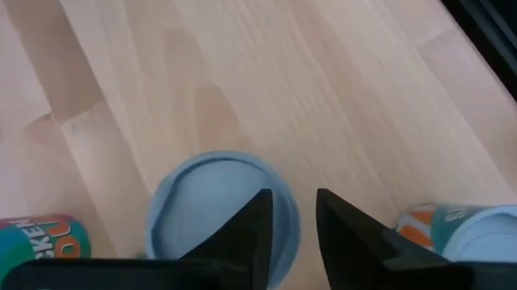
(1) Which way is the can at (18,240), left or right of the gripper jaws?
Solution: Left, that's it.
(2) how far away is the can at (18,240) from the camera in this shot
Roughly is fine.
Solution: Its depth is about 7in.
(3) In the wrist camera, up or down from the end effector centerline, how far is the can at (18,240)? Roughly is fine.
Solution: Move 2in down.
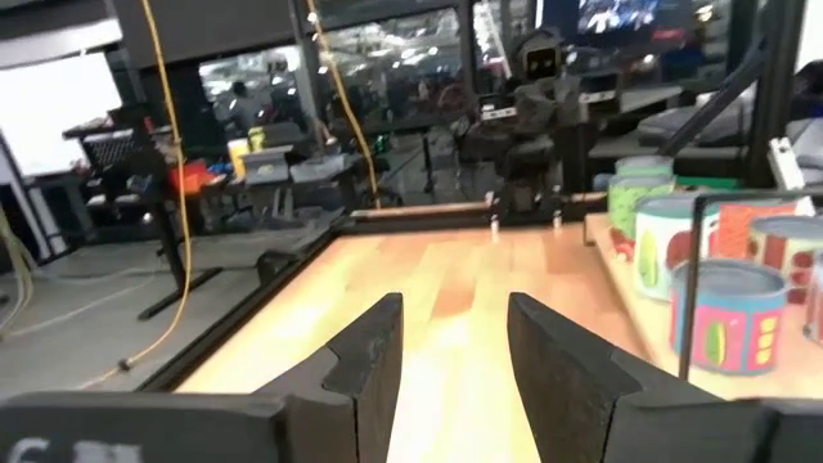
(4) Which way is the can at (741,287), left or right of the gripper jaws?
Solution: Right, that's it.
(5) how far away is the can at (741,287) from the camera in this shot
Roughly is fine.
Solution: Its depth is about 11in.
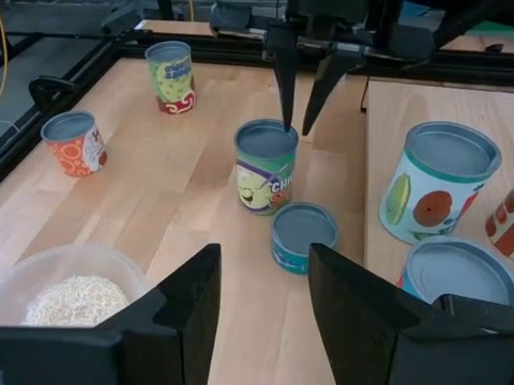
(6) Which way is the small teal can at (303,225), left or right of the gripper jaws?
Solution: Right, that's it.
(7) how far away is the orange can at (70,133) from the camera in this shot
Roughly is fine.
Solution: Its depth is about 17in.
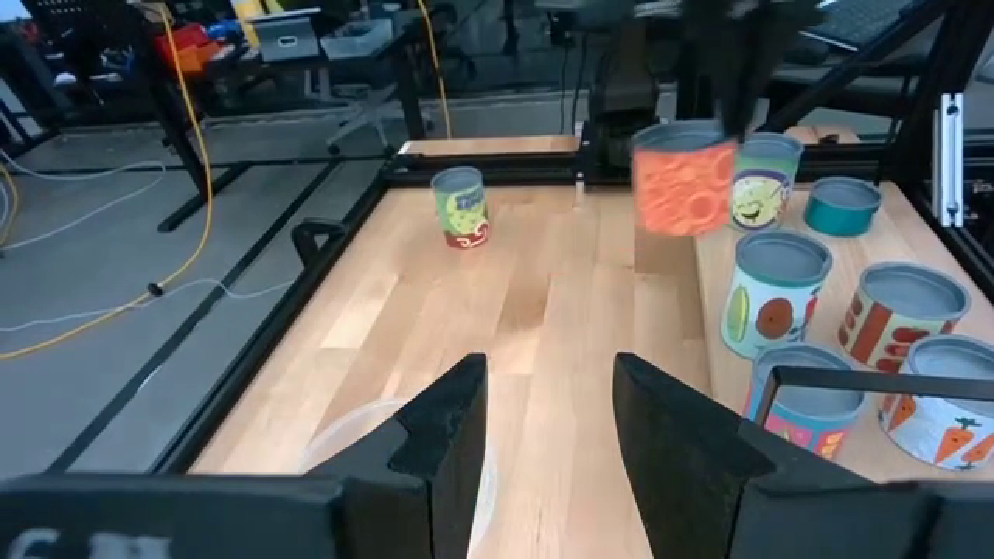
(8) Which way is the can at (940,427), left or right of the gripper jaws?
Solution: Right, that's it.
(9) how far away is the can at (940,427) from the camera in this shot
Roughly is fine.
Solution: Its depth is about 12in.
